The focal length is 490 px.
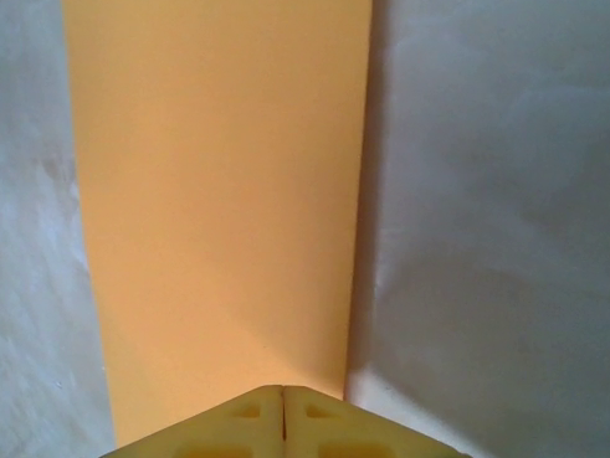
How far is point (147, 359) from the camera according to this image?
0.498ft

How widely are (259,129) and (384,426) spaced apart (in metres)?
0.06

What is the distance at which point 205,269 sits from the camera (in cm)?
12.2

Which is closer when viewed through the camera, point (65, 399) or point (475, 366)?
point (475, 366)

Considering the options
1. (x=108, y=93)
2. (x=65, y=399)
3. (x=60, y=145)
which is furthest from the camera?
(x=65, y=399)

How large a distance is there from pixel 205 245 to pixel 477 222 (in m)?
0.07

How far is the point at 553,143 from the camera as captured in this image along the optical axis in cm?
7.0

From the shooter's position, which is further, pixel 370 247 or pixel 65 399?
pixel 65 399

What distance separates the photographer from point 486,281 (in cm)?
8.1

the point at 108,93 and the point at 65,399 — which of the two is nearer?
the point at 108,93

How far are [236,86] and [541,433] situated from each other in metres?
0.09

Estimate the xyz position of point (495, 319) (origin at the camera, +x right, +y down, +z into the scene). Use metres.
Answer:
(0.031, 0.015, 0.082)

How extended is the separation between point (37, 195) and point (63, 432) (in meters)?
0.12

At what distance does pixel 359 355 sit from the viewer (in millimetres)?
101

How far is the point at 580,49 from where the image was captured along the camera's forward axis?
0.07 meters

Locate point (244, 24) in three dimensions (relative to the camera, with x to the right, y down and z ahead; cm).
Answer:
(-1.2, -4.0, 9.4)

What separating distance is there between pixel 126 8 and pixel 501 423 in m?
0.12

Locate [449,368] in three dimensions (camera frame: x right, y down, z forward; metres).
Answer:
(0.026, 0.025, 0.090)

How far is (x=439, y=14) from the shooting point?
0.07m

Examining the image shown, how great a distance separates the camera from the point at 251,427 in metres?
0.07

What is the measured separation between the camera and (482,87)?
73mm

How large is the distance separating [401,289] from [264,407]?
0.03 metres

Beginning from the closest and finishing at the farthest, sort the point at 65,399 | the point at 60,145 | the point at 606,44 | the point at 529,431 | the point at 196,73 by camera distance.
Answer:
the point at 606,44
the point at 529,431
the point at 196,73
the point at 60,145
the point at 65,399
